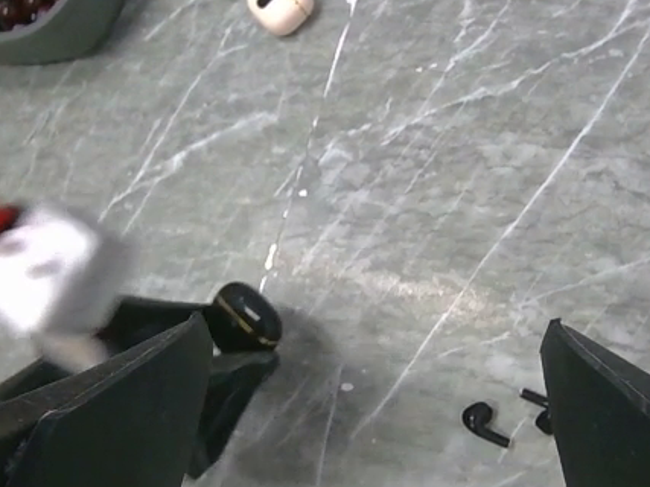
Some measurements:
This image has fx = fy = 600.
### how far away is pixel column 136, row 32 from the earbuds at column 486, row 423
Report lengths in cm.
The vector from the earbuds at column 486, row 423 to pixel column 136, row 32 has a length of 44.9 centimetres.

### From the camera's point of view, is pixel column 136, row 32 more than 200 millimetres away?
Yes

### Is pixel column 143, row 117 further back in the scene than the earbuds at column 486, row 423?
Yes

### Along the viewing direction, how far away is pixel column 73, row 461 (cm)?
The camera is separated from pixel column 73, row 461 by 9.2 centimetres.

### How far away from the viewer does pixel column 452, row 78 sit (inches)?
In camera coordinates, pixel column 452, row 78 has a depth of 16.3 inches.

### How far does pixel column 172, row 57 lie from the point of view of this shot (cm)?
The camera sees pixel column 172, row 57 at a depth of 53.1 centimetres.

